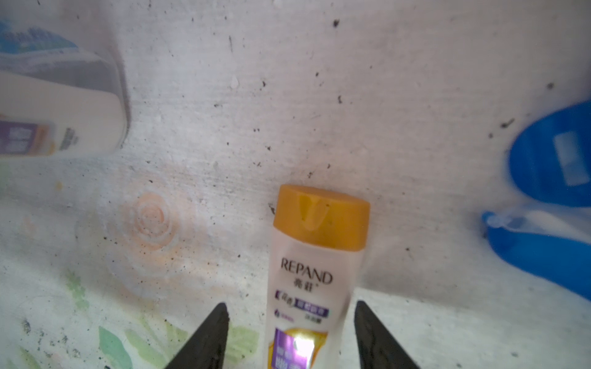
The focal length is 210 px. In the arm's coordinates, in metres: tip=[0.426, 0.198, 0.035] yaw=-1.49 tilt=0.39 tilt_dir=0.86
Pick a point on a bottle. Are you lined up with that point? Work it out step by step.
Bottle: pixel (321, 222)
Where the gripper would land: (291, 309)
Error right in the picture ≈ 0.011 m
Error up in the picture ≈ 0.038 m
Picture right, in the arm's axes = (cos(yaw), sin(yaw)) = (cos(-1.49), sin(-1.49)) = (0.081, -0.997)
Picture up, in the arm's axes = (-sin(yaw), cos(yaw)) = (0.997, 0.081)
Move = error right * picture right + error up * picture up = 0.011 * (0.081, -0.997) + 0.038 * (0.997, 0.081) = (0.039, -0.008) m
New position = tip + move = (0.426, 0.198) + (0.039, -0.008) = (0.465, 0.190) m
Distance to move = sqrt(0.039^2 + (-0.008)^2) = 0.040 m
Lined up (within 0.02 m)? 0.040 >= 0.02, so no
